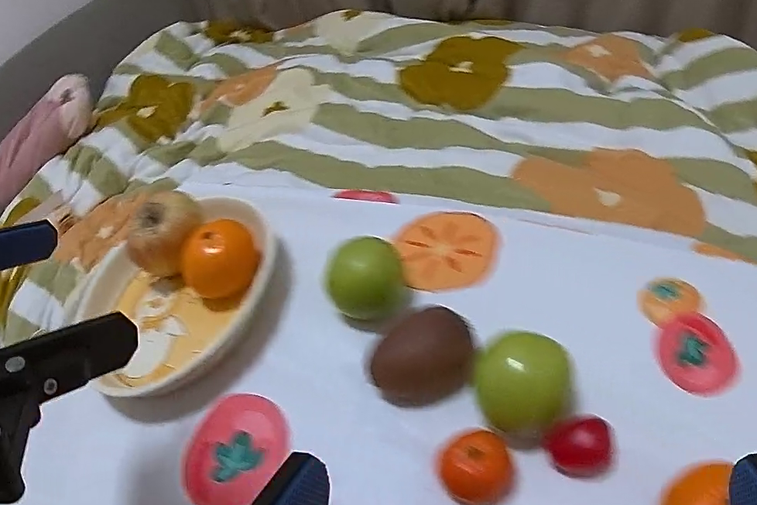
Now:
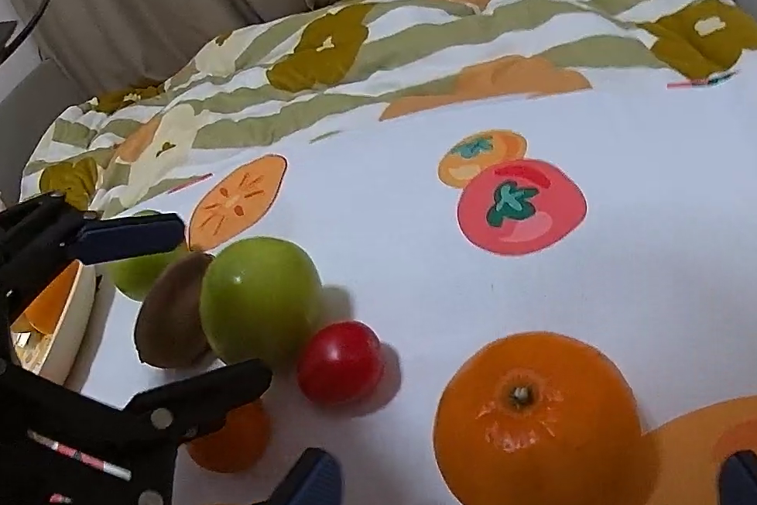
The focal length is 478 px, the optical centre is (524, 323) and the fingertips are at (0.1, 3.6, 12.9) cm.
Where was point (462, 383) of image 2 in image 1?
[680, 486]
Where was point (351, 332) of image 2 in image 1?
[599, 427]
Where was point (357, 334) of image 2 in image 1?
[603, 429]
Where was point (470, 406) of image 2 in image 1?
[689, 504]
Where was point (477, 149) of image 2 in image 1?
[667, 294]
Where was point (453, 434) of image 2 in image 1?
out of view
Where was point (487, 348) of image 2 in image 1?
[694, 466]
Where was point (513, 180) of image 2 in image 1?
[692, 331]
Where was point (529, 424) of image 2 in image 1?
out of view
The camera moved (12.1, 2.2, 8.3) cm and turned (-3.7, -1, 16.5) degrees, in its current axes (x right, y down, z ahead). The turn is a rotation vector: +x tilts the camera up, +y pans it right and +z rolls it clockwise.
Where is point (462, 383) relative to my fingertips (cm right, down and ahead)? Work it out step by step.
Match in image 1: (680, 486)
Lens distortion: too large to triangulate
Depth ≈ 13.3 cm
Right of the camera = (x − centre x) × depth ÷ focal length = (462 − 524) × 13.3 ÷ 478 = -1.7 cm
Down from the camera = (y − centre y) × depth ÷ focal length = (383 − 323) × 13.3 ÷ 478 = 1.7 cm
From the fingertips = (right, down, depth) − fingertips = (-1.7, 1.7, 13.3) − (0.1, 3.6, 12.9) = (-1.8, -1.9, 0.4) cm
Between the fingers? maybe
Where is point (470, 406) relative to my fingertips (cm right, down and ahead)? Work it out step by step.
Match in image 1: (689, 504)
Lens distortion: too large to triangulate
Depth ≈ 12.5 cm
Right of the camera = (x − centre x) × depth ÷ focal length = (470 − 524) × 12.5 ÷ 478 = -1.4 cm
Down from the camera = (y − centre y) × depth ÷ focal length = (406 − 323) × 12.5 ÷ 478 = 2.2 cm
From the fingertips = (right, down, depth) − fingertips = (-1.4, 2.2, 12.5) − (0.1, 3.6, 12.9) = (-1.5, -1.4, -0.4) cm
Between the fingers? maybe
